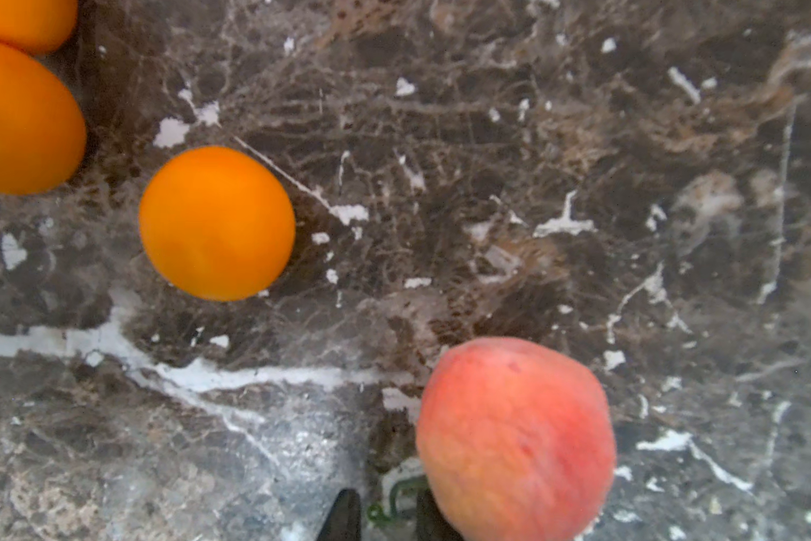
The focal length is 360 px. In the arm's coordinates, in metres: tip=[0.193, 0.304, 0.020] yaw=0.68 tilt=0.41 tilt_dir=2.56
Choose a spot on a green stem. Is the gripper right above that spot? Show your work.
Green stem: at (391, 507)
Going straight down, the gripper lands at: (395, 483)
Gap right in the image ≈ -0.001 m
Gap up in the image ≈ -0.007 m
Image right, in the arm's axes = (cos(yaw), sin(yaw)) = (cos(0.68), sin(0.68)) = (0.778, 0.629)
Image up, in the arm's axes = (-sin(yaw), cos(yaw)) = (-0.629, 0.778)
Move = gap right × image right + gap up × image up = -0.001 × (0.778, 0.629) + (-0.007) × (-0.629, 0.778) = (0.004, -0.006) m
Goal = tip + move = (0.193, 0.304) + (0.004, -0.006) = (0.197, 0.298) m
Length of the move = √(0.004² + (-0.006)²) = 0.007 m
Lined up (within 0.02 m)? 0.007 < 0.02, so yes
